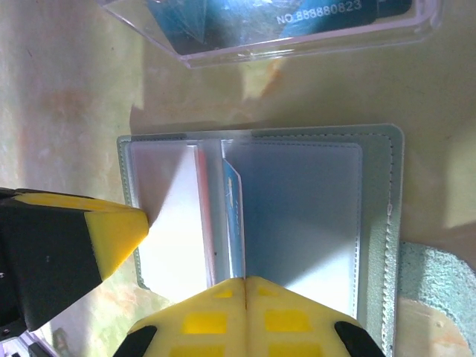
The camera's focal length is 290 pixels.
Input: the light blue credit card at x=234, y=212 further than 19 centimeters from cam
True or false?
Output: False
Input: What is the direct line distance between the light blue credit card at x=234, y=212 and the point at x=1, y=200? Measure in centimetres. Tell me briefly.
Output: About 10.9 centimeters apart.
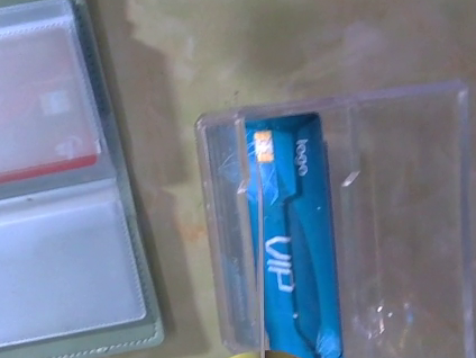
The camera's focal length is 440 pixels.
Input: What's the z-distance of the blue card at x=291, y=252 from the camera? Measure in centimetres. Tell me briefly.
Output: Close to 15.6 centimeters.
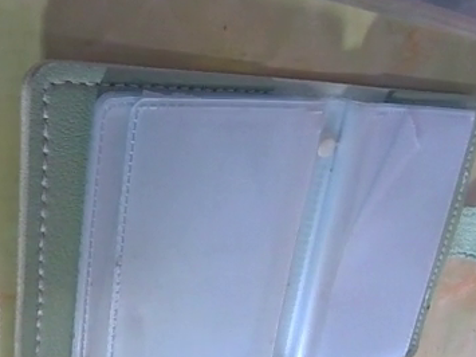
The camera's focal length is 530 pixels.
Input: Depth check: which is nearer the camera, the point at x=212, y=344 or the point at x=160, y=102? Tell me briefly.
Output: Going with the point at x=160, y=102.
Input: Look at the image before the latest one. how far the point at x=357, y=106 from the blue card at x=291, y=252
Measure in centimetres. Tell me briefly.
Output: About 7.2 centimeters.
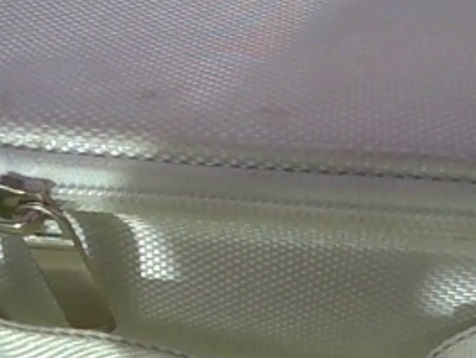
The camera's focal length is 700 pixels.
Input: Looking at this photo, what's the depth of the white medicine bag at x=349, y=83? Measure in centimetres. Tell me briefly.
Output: Looks like 11.8 centimeters.
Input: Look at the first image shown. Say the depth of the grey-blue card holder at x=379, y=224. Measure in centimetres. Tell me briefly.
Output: Approximately 10.5 centimeters.
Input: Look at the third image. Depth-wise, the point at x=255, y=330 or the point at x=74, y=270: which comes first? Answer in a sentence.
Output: The point at x=74, y=270 is nearer.
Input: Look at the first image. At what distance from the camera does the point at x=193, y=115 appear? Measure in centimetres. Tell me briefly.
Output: Estimated at 14.9 centimeters.
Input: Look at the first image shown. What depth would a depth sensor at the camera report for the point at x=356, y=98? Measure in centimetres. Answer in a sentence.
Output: It's about 10.2 centimeters away.
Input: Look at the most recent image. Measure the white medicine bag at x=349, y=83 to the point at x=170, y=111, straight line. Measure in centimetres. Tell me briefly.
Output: roughly 3.0 centimeters
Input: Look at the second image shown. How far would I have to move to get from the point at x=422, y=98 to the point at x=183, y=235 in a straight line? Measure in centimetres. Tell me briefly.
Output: Looks like 11.9 centimeters.
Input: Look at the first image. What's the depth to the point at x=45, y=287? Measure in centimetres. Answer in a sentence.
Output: It's roughly 12.8 centimeters from the lens.
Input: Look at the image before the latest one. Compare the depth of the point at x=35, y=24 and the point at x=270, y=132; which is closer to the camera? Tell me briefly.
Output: The point at x=35, y=24.
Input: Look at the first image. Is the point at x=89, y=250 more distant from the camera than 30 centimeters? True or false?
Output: False
